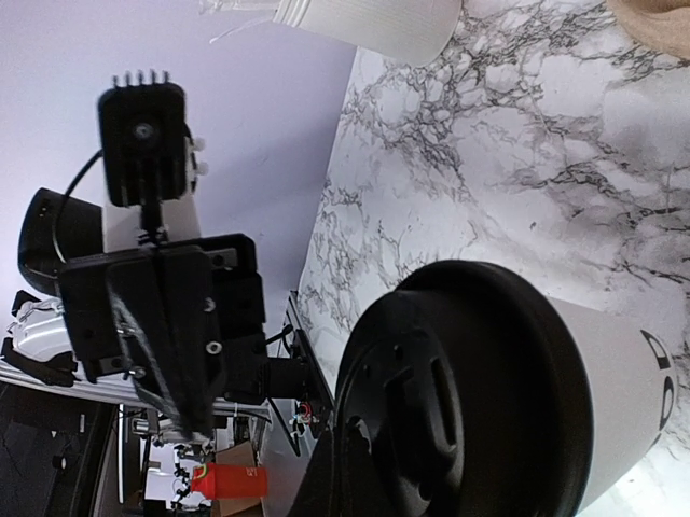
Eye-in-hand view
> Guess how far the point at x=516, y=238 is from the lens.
206 millimetres
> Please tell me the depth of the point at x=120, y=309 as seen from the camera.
129 millimetres
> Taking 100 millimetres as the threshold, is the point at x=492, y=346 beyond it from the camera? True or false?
false
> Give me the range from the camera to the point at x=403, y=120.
365 millimetres
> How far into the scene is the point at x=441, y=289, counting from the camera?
91 millimetres
